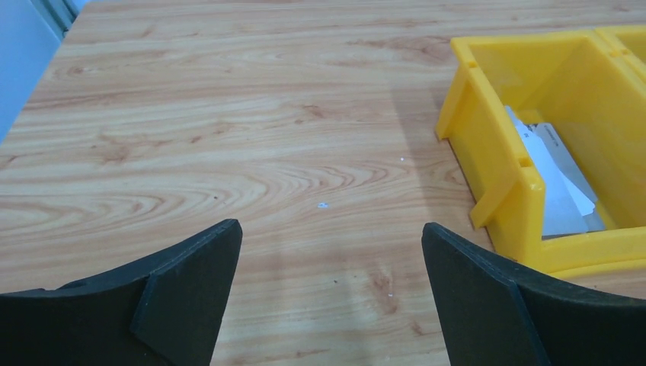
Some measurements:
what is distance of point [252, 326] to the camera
It's 209 mm away.
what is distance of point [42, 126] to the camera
It's 306 mm away.
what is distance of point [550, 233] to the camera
It's 218 mm away.
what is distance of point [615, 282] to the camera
It's 225 mm away.
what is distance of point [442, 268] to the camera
It's 121 mm away.
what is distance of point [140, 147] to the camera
It's 292 mm away.
